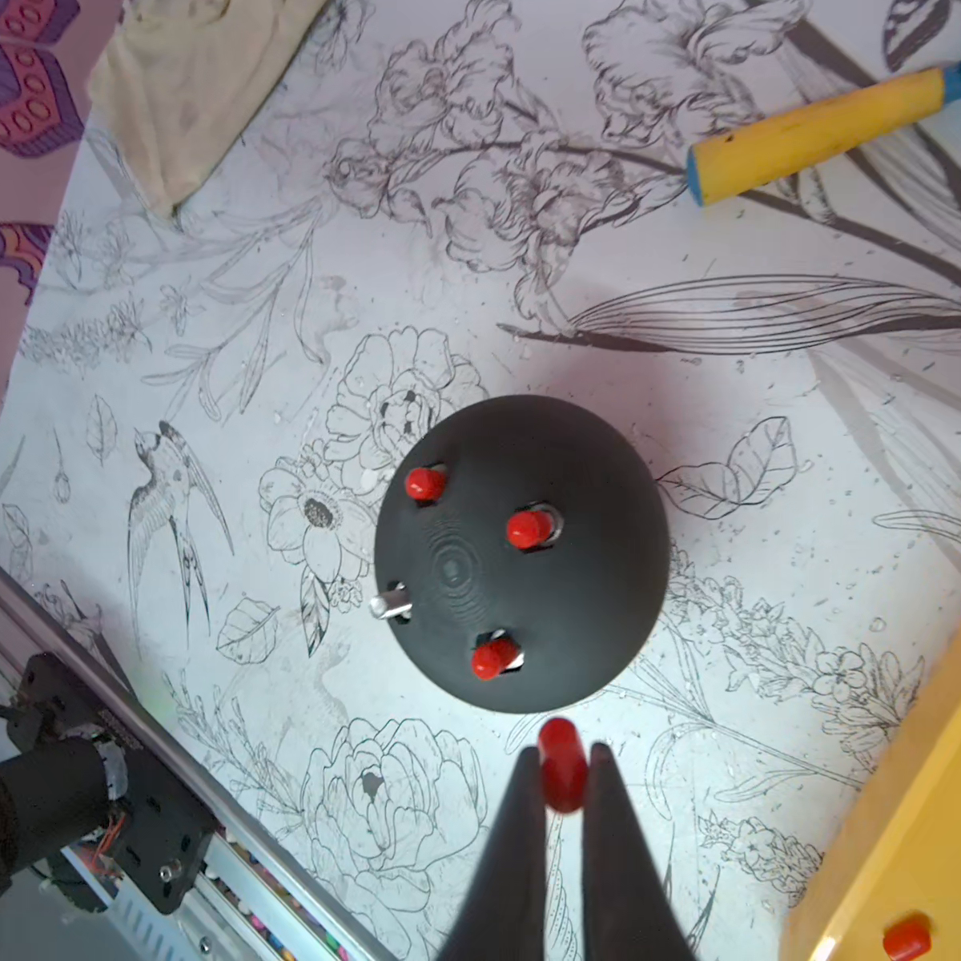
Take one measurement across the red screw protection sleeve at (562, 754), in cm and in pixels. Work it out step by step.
Physical size ≈ 1.6 cm
Edge pixels: (558, 718), (569, 812)
Size in pixels = sqrt((569 - 558)^2 + (812 - 718)^2) = 95 px
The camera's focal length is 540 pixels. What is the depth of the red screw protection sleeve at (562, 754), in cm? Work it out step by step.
Depth = focal length * physical size / size in pixels = 540 * 1.6 / 95 = 9.1 cm
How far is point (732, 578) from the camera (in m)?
0.258
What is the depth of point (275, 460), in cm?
34.7
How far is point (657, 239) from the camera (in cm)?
27.2
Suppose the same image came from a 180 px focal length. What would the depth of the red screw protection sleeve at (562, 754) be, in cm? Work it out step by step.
Depth = focal length * physical size / size in pixels = 180 * 1.6 / 95 = 3.0 cm
